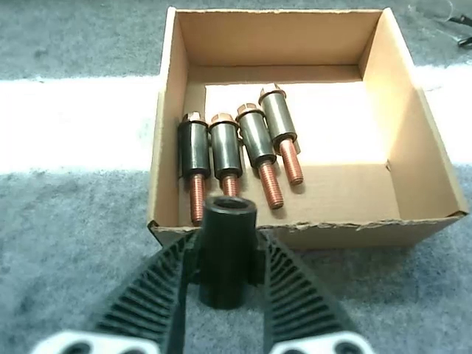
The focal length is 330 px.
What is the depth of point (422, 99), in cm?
19.2
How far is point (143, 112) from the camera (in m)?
0.244
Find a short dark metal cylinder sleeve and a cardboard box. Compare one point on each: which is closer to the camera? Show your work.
Short dark metal cylinder sleeve: at (228, 239), depth ≈ 11.6 cm
Cardboard box: at (380, 186), depth ≈ 21.9 cm
Comparison: 11.6 < 21.9
Closer: short dark metal cylinder sleeve
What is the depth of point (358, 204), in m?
0.212
